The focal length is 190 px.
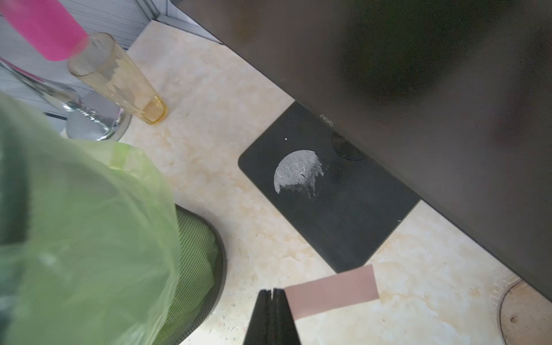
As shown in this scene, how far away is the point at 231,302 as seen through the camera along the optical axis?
0.292 m

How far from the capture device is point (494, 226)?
0.308ft

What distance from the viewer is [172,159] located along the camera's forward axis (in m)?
0.379

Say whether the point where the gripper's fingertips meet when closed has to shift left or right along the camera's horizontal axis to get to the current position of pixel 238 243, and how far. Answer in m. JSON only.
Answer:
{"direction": "left", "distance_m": 0.056}

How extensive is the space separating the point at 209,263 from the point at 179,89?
351mm

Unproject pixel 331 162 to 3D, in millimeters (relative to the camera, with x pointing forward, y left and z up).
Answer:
(297, -90, 22)

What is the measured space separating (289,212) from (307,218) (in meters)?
0.029

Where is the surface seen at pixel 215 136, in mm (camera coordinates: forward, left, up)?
(374, 111, 75)

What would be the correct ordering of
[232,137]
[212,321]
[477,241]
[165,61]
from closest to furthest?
[477,241]
[212,321]
[232,137]
[165,61]

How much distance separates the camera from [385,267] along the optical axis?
10.46 inches

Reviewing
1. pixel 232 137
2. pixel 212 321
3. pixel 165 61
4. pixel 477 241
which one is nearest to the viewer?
pixel 477 241

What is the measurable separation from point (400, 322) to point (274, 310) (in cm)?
27.4

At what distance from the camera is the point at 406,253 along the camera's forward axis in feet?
0.864

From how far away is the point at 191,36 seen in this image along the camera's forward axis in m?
0.462

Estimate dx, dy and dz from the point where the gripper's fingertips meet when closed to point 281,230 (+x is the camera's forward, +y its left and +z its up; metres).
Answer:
(0.208, -0.013, -0.026)

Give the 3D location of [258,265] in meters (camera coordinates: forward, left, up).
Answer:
(0.298, 0.023, -0.125)

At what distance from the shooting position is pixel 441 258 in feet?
0.831

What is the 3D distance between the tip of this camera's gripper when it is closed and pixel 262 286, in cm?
22.0

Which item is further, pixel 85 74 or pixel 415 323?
pixel 85 74

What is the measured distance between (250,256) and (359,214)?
174 mm

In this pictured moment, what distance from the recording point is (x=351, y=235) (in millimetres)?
272

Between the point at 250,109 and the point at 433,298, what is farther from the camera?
the point at 250,109

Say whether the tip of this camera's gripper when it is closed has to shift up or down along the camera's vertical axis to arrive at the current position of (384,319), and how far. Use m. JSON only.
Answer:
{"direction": "down", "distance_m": 0.122}

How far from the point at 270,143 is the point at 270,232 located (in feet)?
0.450

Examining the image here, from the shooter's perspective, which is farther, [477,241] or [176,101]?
[176,101]

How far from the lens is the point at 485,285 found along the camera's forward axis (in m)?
0.237

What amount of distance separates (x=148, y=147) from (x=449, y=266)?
53.4cm
